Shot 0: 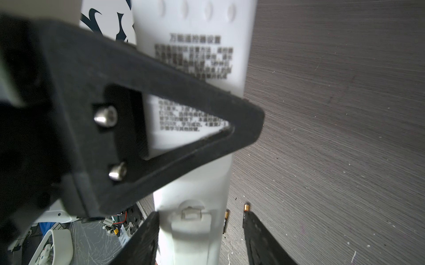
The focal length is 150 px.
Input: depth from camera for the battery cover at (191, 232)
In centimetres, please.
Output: 9.3
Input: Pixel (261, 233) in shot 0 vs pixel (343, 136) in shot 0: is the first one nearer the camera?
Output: Yes
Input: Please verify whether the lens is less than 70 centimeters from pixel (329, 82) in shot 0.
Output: Yes
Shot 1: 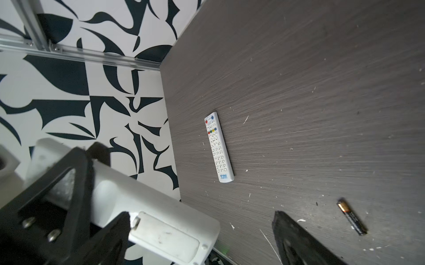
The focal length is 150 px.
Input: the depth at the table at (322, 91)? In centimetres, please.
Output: 23.4
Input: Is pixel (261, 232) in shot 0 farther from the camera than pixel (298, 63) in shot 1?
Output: No
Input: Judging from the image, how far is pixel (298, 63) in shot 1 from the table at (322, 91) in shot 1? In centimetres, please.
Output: 6.1
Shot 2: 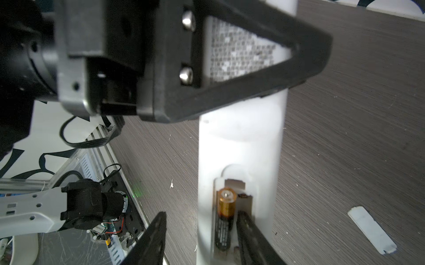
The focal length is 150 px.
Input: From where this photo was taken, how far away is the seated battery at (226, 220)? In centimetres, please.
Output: 8.6
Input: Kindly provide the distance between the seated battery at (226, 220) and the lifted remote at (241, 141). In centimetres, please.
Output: 4.4
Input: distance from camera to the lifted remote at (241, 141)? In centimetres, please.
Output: 8.2
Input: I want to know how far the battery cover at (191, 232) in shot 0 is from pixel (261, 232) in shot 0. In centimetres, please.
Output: 4.4
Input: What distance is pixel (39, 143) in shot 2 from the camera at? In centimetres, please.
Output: 49.0
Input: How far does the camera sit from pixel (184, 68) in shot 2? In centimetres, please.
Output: 6.6
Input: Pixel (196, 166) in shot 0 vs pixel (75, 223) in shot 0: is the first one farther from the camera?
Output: No
